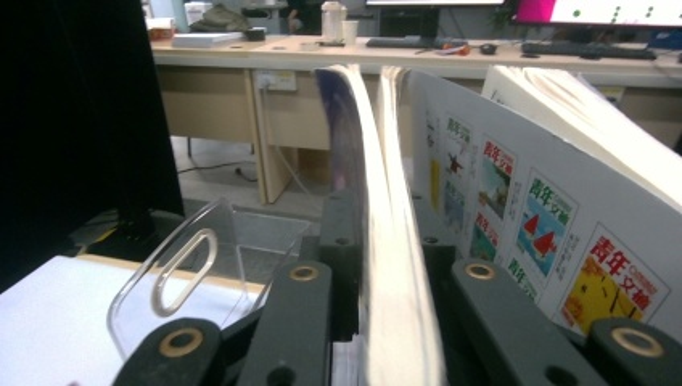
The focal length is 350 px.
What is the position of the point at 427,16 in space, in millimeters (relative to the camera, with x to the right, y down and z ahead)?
(393, -807, 1586)

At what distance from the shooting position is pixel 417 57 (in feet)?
4.18

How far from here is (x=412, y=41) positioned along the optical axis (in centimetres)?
153.3

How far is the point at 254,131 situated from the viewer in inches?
60.83

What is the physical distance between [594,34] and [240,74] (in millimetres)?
1455

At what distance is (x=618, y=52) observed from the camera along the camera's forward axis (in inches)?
49.54

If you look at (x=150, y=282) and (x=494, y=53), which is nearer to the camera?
(x=150, y=282)

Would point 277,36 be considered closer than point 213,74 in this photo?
No

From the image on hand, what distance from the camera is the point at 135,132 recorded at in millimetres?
1264

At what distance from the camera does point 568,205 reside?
4.11 inches

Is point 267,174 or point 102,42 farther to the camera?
point 267,174

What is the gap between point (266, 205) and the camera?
5.665 ft

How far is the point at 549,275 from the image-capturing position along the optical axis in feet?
0.38

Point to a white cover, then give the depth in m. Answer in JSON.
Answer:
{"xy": [523, 217], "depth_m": 0.129}

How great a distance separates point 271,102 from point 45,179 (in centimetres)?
84.2

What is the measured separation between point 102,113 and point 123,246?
0.54 metres

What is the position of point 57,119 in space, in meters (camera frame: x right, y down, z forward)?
(-0.967, -0.253, 1.182)

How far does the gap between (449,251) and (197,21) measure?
1848mm
